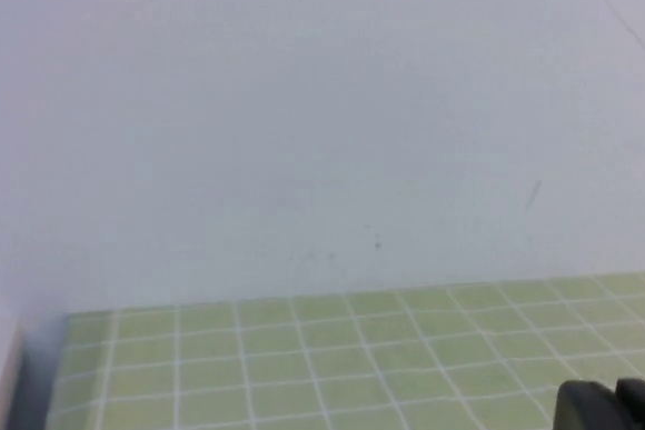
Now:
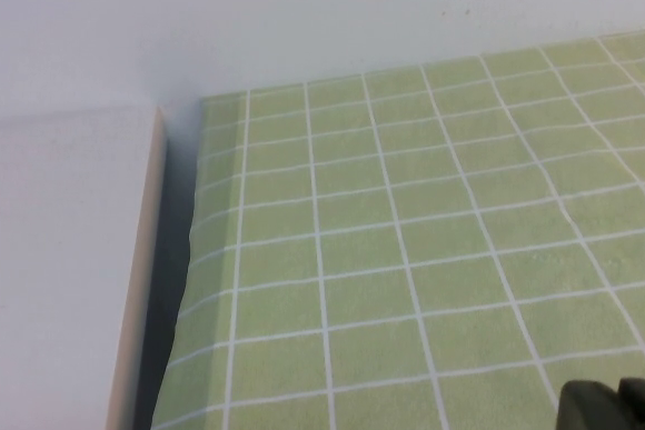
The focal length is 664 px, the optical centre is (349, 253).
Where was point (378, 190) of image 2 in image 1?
[242, 424]
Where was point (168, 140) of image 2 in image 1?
[25, 354]
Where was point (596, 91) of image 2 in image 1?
[445, 336]
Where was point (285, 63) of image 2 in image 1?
[159, 287]
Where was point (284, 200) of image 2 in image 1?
out of view
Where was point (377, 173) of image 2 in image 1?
[242, 406]
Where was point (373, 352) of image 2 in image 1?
out of view
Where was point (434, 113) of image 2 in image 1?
[301, 346]
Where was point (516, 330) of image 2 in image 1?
out of view
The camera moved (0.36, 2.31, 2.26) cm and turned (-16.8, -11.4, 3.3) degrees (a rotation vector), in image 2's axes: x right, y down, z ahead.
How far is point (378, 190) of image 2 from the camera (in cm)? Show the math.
In image 1: (242, 424)
Lens distortion: small
Corrected for the turn = (242, 424) rotated by (16.8, 11.4, -3.3) degrees = (381, 226)
Shift in y = 226 - 190 = 36 px
Pixels from centre = 226 - 253 = -27 px
Depth = (focal length × move down - pixels from centre × move ahead) / shift = (664 × 2.31 - (-27) × 2.26) / 36 = (1533.84 - (-61.02)) / 36 = 1594.86 / 36 = 44.3 cm
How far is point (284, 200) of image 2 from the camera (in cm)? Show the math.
In image 1: out of view, so can't triangulate
Depth ≈ 44.8 cm
